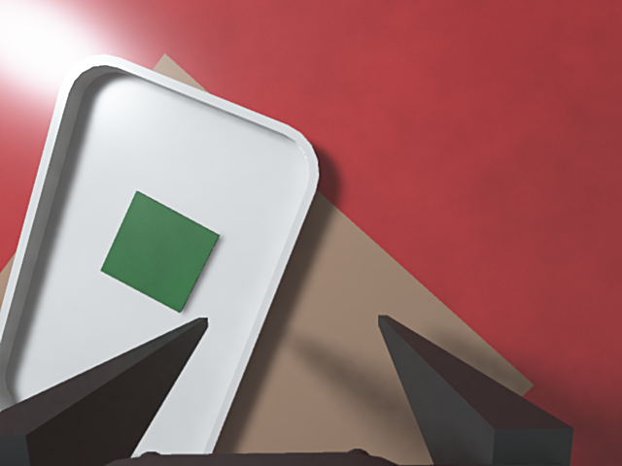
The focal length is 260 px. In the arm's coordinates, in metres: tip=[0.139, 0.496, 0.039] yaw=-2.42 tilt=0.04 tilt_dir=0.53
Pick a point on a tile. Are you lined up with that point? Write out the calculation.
Tile: pixel (159, 251)
Going straight down, the gripper lands at: (298, 298)
Gap right in the image ≈ -0.083 m
Gap up in the image ≈ 0.031 m
Image right, in the arm's axes = (cos(yaw), sin(yaw)) = (cos(-2.42), sin(-2.42)) = (-0.751, -0.661)
Image up, in the arm's axes = (-sin(yaw), cos(yaw)) = (0.661, -0.751)
Move = gap right * image right + gap up * image up = -0.083 * (-0.751, -0.661) + 0.031 * (0.661, -0.751) = (0.083, 0.032) m
Target = tip + move = (0.139, 0.496) + (0.083, 0.032) = (0.222, 0.528) m
Length of the move = sqrt(0.083^2 + 0.032^2) = 0.089 m
Lined up (within 0.02 m)? 0.089 >= 0.02, so no
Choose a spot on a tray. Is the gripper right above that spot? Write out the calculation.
Tray: pixel (86, 206)
Going straight down, the gripper lands at: (298, 298)
Gap right in the image ≈ -0.129 m
Gap up in the image ≈ 0.060 m
Image right, in the arm's axes = (cos(yaw), sin(yaw)) = (cos(-2.42), sin(-2.42)) = (-0.751, -0.661)
Image up, in the arm's axes = (-sin(yaw), cos(yaw)) = (0.661, -0.751)
Move = gap right * image right + gap up * image up = -0.129 * (-0.751, -0.661) + 0.060 * (0.661, -0.751) = (0.137, 0.040) m
Target = tip + move = (0.139, 0.496) + (0.137, 0.040) = (0.276, 0.536) m
Length of the move = sqrt(0.137^2 + 0.040^2) = 0.143 m
Lined up (within 0.02 m)? 0.143 >= 0.02, so no
